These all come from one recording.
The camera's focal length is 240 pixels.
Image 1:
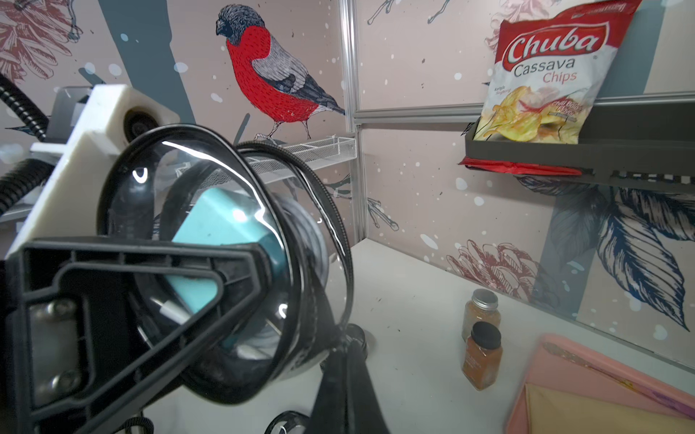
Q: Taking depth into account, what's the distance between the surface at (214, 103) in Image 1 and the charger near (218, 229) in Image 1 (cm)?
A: Roughly 55.8 cm
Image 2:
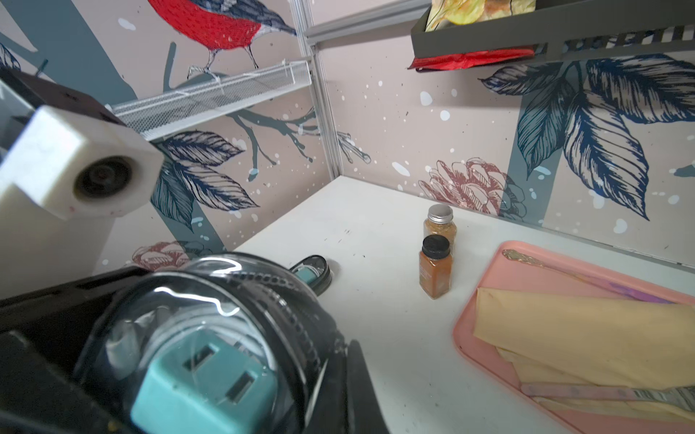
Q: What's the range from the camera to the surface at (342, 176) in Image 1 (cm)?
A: Roughly 85.5 cm
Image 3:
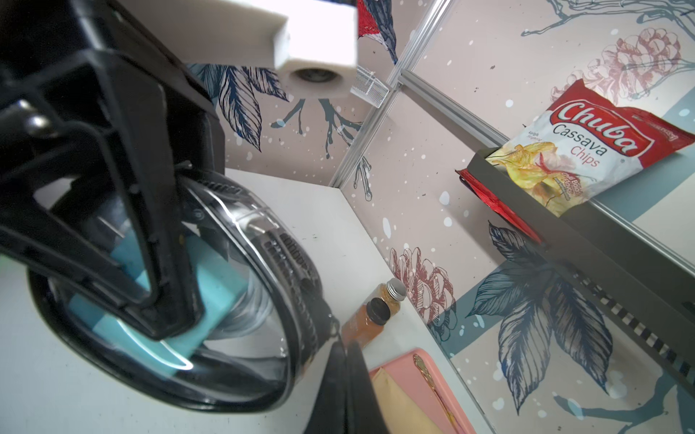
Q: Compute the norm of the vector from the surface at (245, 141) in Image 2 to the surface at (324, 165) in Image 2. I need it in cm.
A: Roughly 30.4 cm
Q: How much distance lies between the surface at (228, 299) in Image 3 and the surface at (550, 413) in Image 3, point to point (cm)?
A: Roughly 68.0 cm
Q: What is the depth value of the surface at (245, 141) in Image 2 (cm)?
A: Roughly 68.2 cm
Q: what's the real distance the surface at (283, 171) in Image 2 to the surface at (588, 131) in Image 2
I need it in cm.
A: Roughly 72.8 cm
